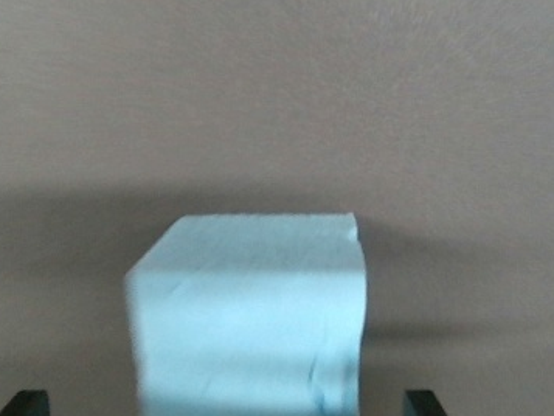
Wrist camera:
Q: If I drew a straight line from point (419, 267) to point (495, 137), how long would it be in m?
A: 0.048 m
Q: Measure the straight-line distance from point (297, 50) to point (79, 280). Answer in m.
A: 0.109 m
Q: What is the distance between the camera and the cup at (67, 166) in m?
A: Not in the image
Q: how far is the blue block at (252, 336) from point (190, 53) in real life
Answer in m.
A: 0.096 m
